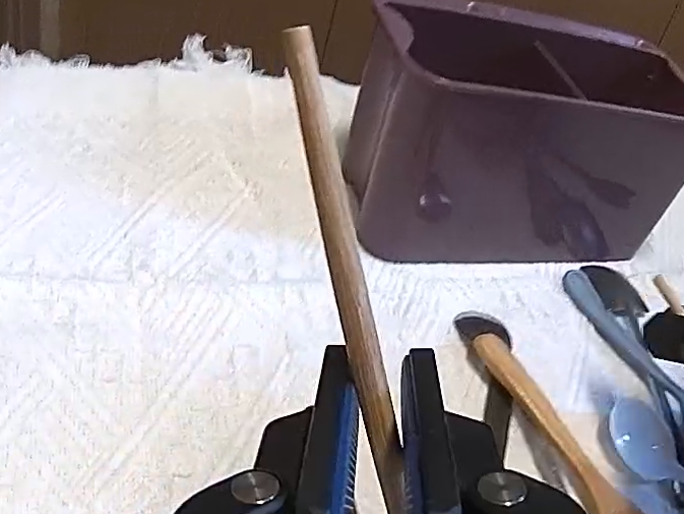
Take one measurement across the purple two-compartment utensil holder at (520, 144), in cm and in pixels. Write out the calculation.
Actual size ≈ 13.7 cm
Opposite edges: (510, 263), (557, 17)
Size in the image = √((557 - 510)² + (263 - 17)²) = 250 px
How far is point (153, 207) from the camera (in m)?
0.293
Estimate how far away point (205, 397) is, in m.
0.227
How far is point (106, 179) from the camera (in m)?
0.297
